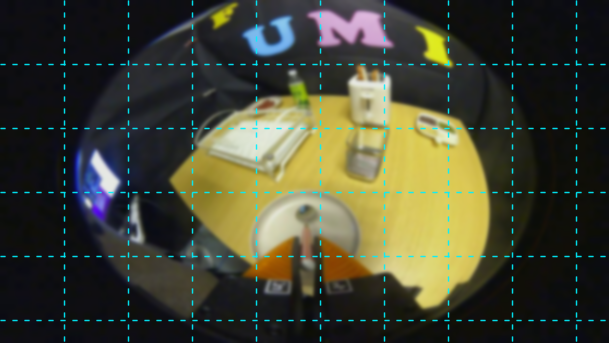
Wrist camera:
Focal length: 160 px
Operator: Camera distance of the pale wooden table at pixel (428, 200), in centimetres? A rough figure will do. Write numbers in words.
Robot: Twenty-four centimetres
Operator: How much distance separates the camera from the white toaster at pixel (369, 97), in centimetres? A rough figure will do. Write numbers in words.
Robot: Thirty-three centimetres
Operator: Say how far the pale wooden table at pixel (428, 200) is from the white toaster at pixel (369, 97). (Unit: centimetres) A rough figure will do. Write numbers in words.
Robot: Thirty-one centimetres
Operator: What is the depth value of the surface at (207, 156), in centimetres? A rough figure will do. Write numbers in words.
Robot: Fifty-three centimetres
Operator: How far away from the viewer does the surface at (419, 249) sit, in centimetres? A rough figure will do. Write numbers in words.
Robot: Nineteen centimetres
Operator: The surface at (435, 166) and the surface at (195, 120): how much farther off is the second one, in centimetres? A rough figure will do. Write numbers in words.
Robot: Fifty-one centimetres
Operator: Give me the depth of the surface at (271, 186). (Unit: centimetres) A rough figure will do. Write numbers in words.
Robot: Thirty-six centimetres
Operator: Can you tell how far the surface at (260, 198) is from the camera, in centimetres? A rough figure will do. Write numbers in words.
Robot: Thirty-four centimetres
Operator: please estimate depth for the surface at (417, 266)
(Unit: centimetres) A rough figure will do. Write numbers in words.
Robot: Seventeen centimetres
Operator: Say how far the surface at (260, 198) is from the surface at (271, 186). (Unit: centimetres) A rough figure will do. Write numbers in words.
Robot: Four centimetres
